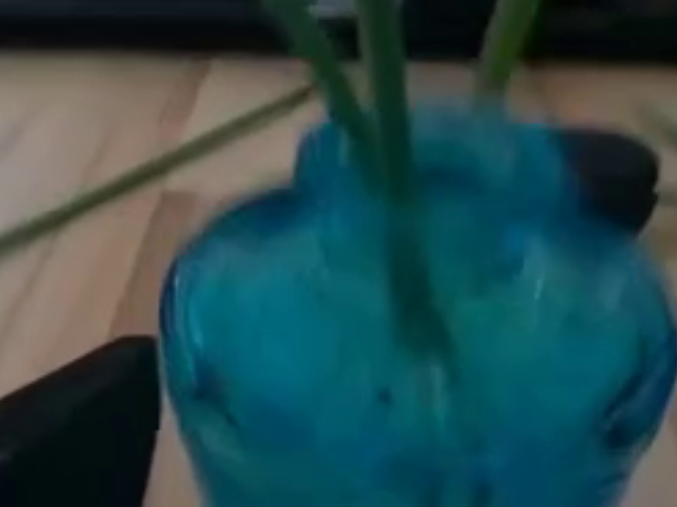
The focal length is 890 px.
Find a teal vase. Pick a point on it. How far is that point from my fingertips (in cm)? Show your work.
Where the fingertips would meet: at (466, 385), depth ≈ 11.0 cm
Teal vase: at (412, 470), depth ≈ 9.1 cm
Ahead = object depth - fingertip depth = 9.1 - 11.0 = -1.9 cm
Right of the fingertips ≈ -0.7 cm
Down from the fingertips ≈ 0.6 cm
Distance = sqrt(ahead^2 + right^2 + down^2) = sqrt((-1.9)^2 + (-0.7)^2 + 0.6^2) = 2.1 cm
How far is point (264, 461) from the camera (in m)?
0.095
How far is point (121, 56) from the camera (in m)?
0.386
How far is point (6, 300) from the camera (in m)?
0.240
